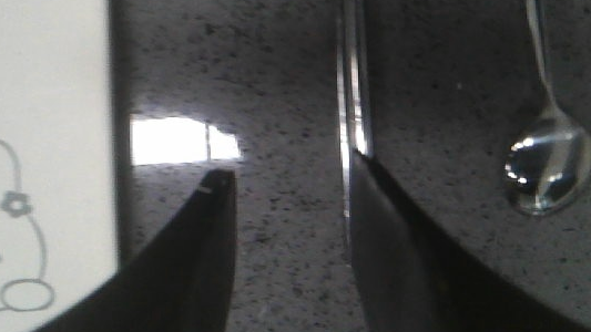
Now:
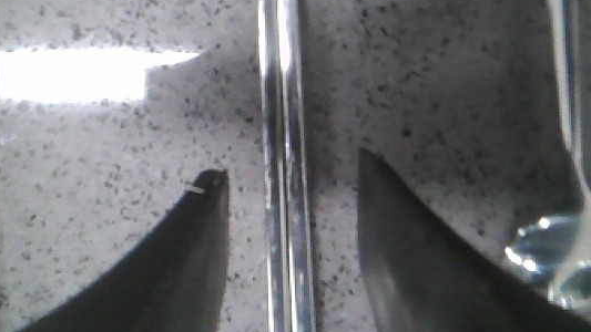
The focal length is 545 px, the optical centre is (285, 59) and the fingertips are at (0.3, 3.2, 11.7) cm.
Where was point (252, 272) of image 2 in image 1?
[330, 197]
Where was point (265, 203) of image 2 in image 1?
[339, 144]
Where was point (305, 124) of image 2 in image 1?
[366, 86]
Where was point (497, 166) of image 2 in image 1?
[497, 105]
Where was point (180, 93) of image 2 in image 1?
[279, 68]
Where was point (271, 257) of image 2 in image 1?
[343, 184]
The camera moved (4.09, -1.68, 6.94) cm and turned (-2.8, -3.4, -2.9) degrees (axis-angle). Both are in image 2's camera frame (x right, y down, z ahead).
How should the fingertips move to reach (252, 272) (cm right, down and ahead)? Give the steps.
In image 1: (330, 197)
Lens distortion: small
Without the rotation = (330, 197) rotated by (2.8, 3.4, 2.9) degrees = (356, 173)
Parallax in x = 356 − 252 = 104 px
Pixels from centre = 356 − 285 = 71 px
Depth = (focal length × move right − pixels from centre × move ahead) / parallax = (545 × 4.09 − 71 × 6.94) / 104 = (2229.05 − 492.74) / 104 = 1736.31 / 104 = 16.7 cm
Right of the camera = (x − centre x) × depth / focal length = (252 − 285) × 16.7 / 545 = -1.0 cm
Down from the camera = (y − centre y) × depth / focal length = (272 − 59) × 16.7 / 545 = 6.5 cm
From the fingertips = (right, down, depth) − fingertips = (-1.0, 6.5, 16.7) − (0.3, 3.2, 11.7) = (-1.3, 3.3, 5.0) cm
Between the fingers? no
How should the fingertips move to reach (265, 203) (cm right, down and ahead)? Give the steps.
In image 1: (339, 144)
Lens distortion: small
Without the rotation = (339, 144) rotated by (2.8, 3.4, 2.9) degrees = (368, 121)
Parallax in x = 368 − 265 = 103 px
Pixels from centre = 368 − 285 = 83 px
Depth = (focal length × move right − pixels from centre × move ahead) / parallax = (545 × 4.09 − 83 × 6.94) / 103 = (2229.05 − 576.02) / 103 = 1653.03 / 103 = 16.0 cm
Right of the camera = (x − centre x) × depth / focal length = (265 − 285) × 16.0 / 545 = -0.6 cm
Down from the camera = (y − centre y) × depth / focal length = (203 − 59) × 16.0 / 545 = 4.2 cm
From the fingertips = (right, down, depth) − fingertips = (-0.6, 4.2, 16.0) − (0.3, 3.2, 11.7) = (-0.9, 1.0, 4.3) cm
Between the fingers? no
